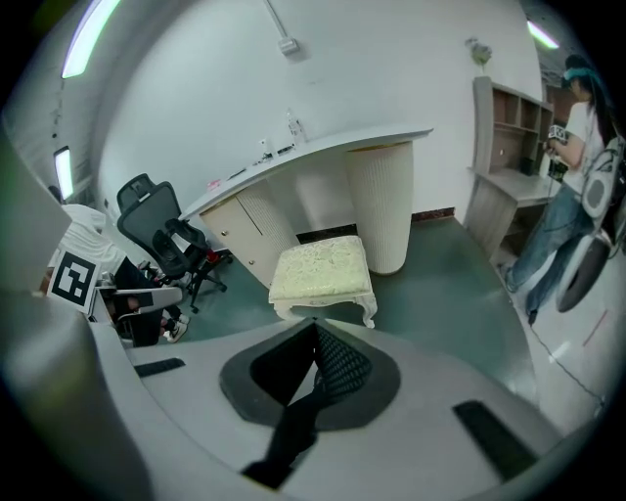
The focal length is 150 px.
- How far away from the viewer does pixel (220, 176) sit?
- 86.9 centimeters
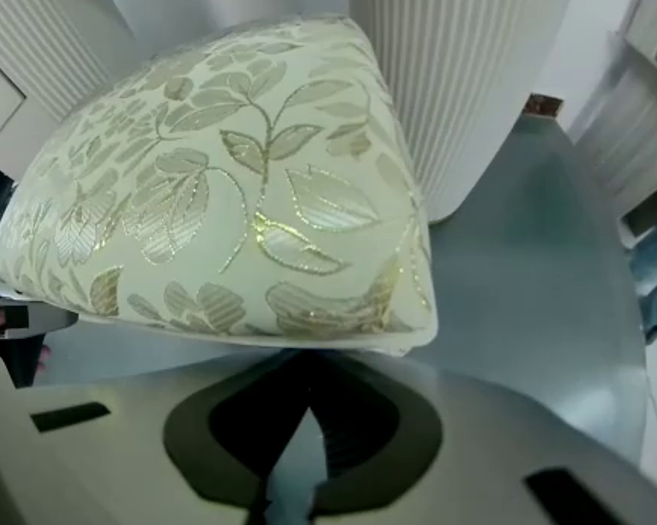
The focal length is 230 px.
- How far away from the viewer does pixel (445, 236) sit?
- 45.6 centimeters
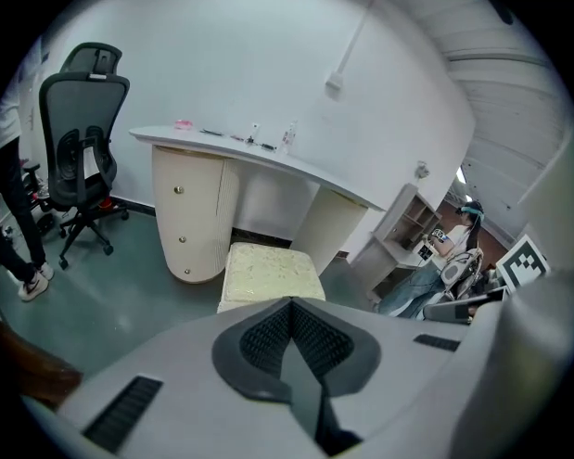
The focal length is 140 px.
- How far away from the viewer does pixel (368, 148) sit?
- 81.7 centimeters
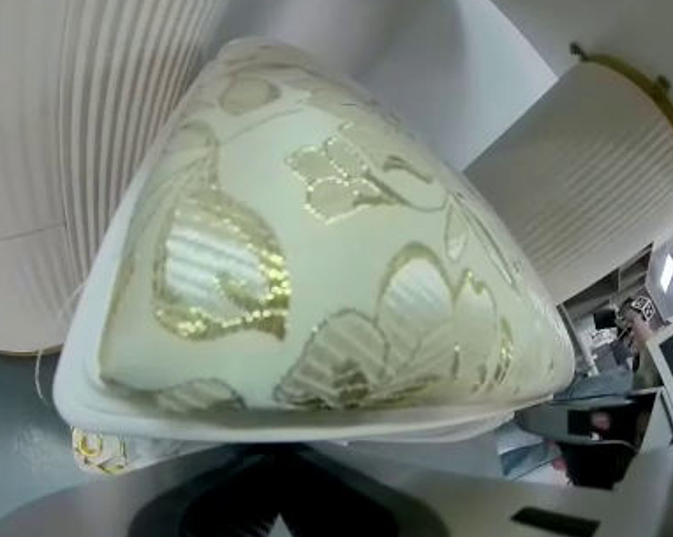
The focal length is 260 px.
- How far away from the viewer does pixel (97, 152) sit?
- 13.4 centimeters
